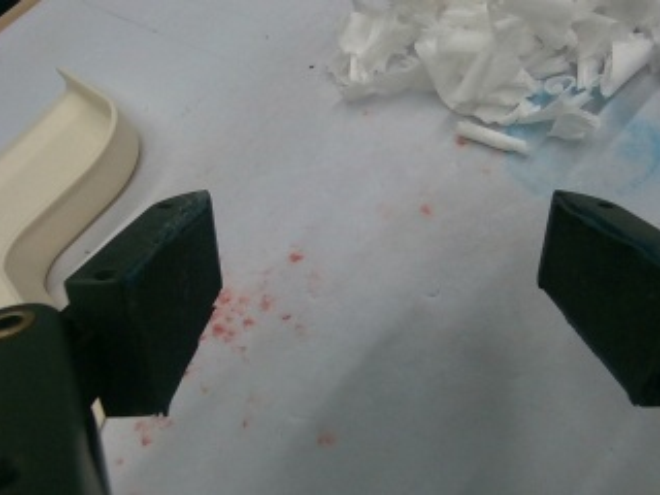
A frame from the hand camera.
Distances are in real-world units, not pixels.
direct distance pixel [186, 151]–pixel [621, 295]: 0.175 metres.
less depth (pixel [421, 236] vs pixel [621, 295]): Pixel [621, 295].
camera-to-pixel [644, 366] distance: 0.071 metres.
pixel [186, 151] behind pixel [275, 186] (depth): 0.027 metres.
